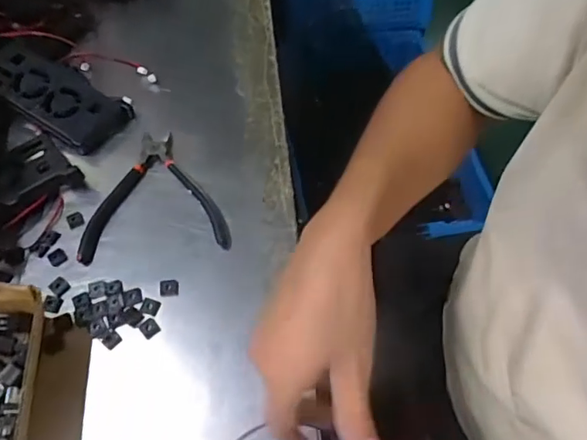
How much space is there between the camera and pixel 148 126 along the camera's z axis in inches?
20.48

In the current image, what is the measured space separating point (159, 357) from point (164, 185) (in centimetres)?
16.2

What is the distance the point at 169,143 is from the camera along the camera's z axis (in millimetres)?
504

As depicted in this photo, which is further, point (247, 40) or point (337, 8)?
point (337, 8)

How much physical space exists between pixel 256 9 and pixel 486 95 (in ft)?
1.099

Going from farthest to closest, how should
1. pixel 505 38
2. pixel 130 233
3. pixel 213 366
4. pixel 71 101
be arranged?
pixel 71 101
pixel 130 233
pixel 213 366
pixel 505 38

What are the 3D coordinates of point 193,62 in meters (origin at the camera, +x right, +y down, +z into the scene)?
(-0.107, -0.169, 0.557)

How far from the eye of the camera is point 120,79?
0.556 m

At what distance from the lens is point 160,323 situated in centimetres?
41.6

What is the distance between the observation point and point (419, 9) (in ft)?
4.035

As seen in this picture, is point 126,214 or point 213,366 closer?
point 213,366

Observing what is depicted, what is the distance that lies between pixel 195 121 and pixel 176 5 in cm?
17.9

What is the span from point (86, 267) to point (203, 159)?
0.471 ft

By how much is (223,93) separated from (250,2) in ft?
0.499

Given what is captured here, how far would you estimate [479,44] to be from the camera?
0.370 metres

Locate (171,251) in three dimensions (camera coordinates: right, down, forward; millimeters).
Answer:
(-105, 27, 449)

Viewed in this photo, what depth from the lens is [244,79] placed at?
54.2 cm

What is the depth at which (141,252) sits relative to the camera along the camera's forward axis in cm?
45.0

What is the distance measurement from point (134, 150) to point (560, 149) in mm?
376

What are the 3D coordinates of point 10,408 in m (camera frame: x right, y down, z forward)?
(-0.195, 0.130, 0.358)

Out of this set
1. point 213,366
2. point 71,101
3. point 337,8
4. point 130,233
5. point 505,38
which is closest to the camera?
point 505,38

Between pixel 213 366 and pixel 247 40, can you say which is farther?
pixel 247 40

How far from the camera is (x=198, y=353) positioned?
0.410m
